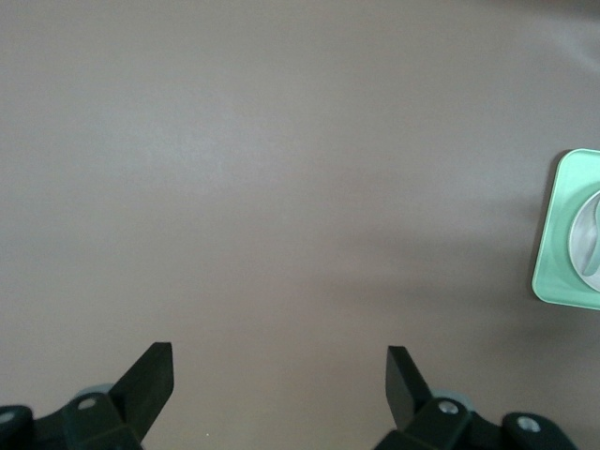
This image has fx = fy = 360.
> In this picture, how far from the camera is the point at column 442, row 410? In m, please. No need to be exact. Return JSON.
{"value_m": 0.11}
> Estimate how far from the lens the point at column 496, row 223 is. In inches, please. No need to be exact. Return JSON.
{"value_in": 24}
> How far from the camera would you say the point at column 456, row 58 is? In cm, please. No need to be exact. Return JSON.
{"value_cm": 60}
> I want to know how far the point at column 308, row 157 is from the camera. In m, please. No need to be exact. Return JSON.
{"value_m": 0.62}
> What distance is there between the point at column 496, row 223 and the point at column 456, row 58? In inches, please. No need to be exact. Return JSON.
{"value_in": 11}
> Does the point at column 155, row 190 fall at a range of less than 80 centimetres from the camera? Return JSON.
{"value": true}
